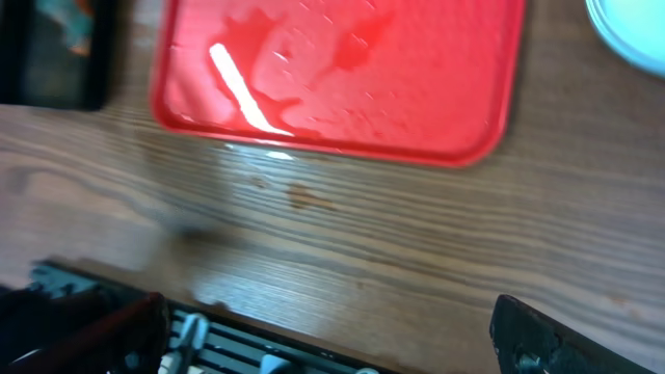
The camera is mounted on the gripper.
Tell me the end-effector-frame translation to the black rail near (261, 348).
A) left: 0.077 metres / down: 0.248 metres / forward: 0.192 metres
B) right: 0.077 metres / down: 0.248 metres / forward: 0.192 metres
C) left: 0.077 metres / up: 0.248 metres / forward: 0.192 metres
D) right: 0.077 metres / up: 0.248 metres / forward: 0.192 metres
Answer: A
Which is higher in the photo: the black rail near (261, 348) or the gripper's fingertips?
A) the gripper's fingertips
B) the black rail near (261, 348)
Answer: A
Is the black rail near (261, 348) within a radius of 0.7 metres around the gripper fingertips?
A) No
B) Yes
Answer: B
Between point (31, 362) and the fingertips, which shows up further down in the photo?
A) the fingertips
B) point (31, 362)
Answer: B
